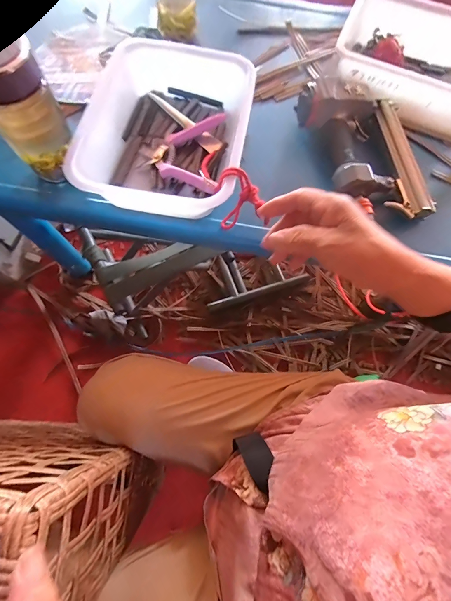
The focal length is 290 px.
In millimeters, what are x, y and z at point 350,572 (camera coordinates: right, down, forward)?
(68, 147, 159)

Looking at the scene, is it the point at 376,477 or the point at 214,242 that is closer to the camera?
the point at 376,477

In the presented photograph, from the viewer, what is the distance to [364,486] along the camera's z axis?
191 millimetres

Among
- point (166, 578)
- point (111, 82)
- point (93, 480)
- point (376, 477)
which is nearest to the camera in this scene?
point (376, 477)

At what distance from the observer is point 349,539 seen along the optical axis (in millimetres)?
173

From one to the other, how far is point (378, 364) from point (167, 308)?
63.2cm

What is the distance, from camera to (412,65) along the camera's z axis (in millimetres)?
542

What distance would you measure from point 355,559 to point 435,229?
1.426 ft

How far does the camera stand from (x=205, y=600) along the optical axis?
1.106ft

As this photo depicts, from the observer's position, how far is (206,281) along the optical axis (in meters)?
0.90

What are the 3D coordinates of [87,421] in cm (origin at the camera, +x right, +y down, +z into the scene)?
(-18.6, 16.3, 39.4)

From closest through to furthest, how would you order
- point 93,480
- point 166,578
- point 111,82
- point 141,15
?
point 93,480 → point 166,578 → point 111,82 → point 141,15

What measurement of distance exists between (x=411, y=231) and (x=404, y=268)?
0.23 meters

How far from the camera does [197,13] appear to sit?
0.55 metres

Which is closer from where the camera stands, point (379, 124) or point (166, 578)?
point (166, 578)

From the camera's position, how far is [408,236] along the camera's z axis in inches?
16.88

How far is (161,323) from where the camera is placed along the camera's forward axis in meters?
0.84

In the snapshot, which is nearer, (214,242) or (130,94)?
(214,242)

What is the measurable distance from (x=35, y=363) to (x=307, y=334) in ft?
2.54

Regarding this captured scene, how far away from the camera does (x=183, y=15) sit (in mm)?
525

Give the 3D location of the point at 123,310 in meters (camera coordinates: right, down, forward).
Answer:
(-0.202, 0.020, 0.583)

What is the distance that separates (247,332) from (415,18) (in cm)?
72.6

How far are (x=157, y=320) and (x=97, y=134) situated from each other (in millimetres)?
514
